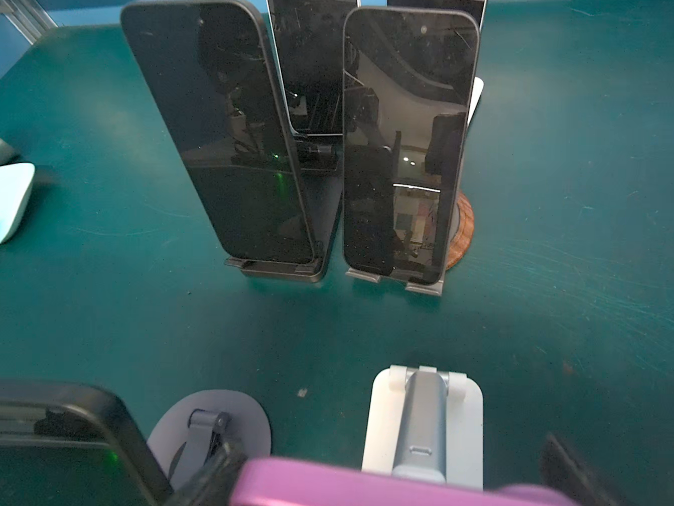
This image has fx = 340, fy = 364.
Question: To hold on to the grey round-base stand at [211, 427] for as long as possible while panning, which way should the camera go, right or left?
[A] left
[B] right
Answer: A

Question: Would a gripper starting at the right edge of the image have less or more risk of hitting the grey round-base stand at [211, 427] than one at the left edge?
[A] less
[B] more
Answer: A

